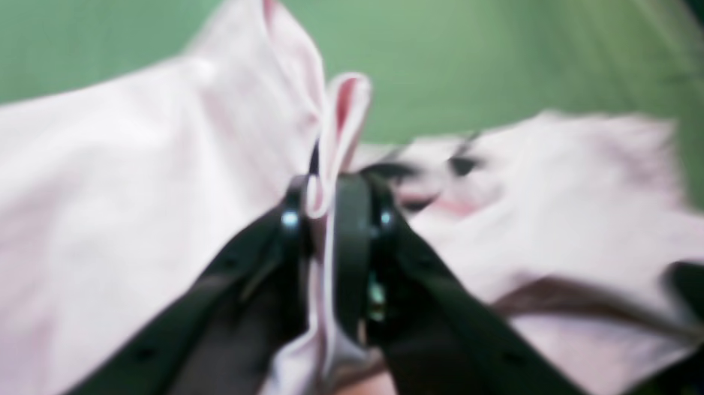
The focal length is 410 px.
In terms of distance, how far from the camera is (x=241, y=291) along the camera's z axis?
0.078 metres

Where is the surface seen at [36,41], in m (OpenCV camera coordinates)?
(-0.146, -0.072, 0.184)

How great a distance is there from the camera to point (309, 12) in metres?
0.273

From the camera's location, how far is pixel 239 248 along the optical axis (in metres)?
0.089

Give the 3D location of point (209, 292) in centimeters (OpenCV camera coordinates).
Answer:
(-2.7, 1.8, 7.3)

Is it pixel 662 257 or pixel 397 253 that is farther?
pixel 662 257

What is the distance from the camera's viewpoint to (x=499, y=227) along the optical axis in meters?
0.234

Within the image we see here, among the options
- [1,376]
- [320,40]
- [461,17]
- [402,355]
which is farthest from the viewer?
[461,17]

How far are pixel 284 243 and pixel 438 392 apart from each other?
45 millimetres

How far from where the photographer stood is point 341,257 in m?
0.097

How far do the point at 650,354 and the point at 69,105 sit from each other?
0.340 metres

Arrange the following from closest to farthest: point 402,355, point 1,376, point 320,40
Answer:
point 402,355, point 1,376, point 320,40

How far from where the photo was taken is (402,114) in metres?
0.275

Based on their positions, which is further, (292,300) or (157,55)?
(157,55)

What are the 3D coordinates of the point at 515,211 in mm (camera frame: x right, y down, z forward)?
(96, 9, 245)

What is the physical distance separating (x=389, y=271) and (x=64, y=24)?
0.205 m

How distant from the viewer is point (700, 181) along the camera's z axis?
398mm

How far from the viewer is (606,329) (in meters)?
0.247

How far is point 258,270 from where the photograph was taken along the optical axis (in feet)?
0.278

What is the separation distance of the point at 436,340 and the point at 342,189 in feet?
0.155

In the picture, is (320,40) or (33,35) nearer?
(33,35)

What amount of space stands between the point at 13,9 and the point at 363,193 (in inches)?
7.83
